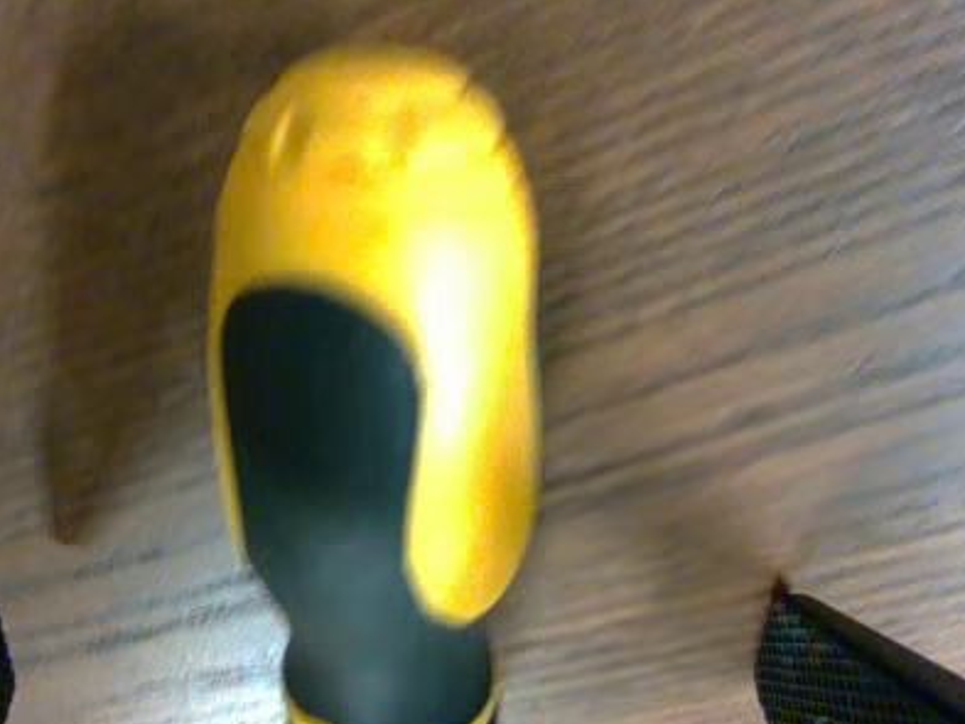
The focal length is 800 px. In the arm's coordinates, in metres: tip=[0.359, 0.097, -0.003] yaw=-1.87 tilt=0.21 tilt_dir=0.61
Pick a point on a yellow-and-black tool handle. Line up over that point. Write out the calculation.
Yellow-and-black tool handle: at (374, 236)
Going straight down, the gripper lands at: (381, 641)
Offset right in the picture ≈ 0.003 m
Offset up in the picture ≈ 0.052 m
Picture right, in the arm's axes = (cos(yaw), sin(yaw)) = (cos(-1.87), sin(-1.87)) = (-0.295, -0.956)
Picture up, in the arm's axes = (-sin(yaw), cos(yaw)) = (0.956, -0.295)
Move = offset right · picture right + offset up · picture up = 0.003 · (-0.295, -0.956) + 0.052 · (0.956, -0.295) = (0.049, -0.018) m
New position = tip + move = (0.359, 0.097) + (0.049, -0.018) = (0.408, 0.079) m
Distance to move = √(0.049² + (-0.018)²) = 0.052 m
Lined up before moving (within 0.02 m)? 0.052 ≥ 0.02, so no
